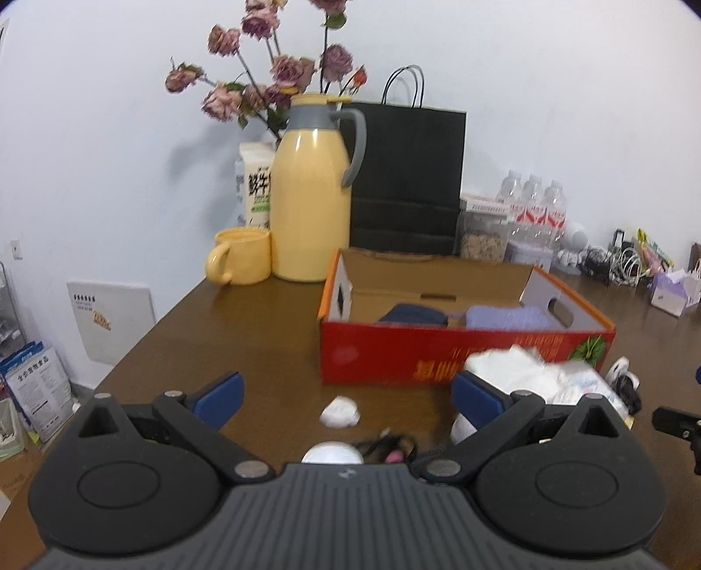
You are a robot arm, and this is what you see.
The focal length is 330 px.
Output the position of the yellow mug relative to the camera: x, y, z in millimeters, axes x right, y down, z forward.
(-174, -54, 502)

Output the position of the yellow jug relative to the camera: x, y, z in millimeters, axes x right, y down, z forward.
(-55, -179, 478)

